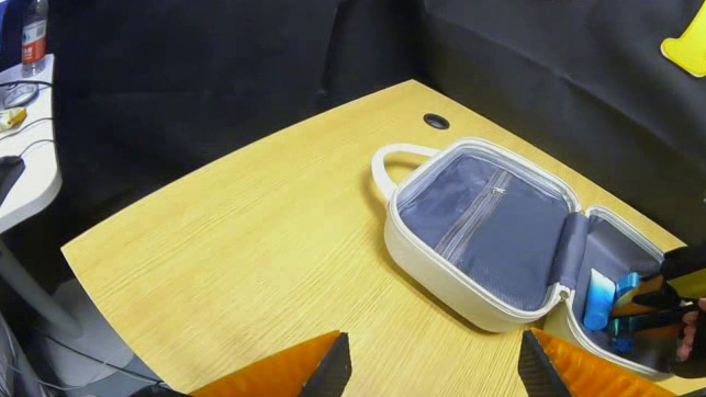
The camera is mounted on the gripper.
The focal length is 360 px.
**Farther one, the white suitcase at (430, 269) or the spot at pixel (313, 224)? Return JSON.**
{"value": "spot at pixel (313, 224)"}

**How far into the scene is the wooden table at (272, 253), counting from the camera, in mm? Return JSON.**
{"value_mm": 328}

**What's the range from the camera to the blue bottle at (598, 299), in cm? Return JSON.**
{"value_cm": 32.7}

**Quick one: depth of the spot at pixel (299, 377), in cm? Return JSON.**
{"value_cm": 10.5}

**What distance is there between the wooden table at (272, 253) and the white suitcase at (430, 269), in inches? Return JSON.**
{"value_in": 5.9}

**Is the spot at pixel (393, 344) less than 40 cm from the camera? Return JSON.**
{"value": true}

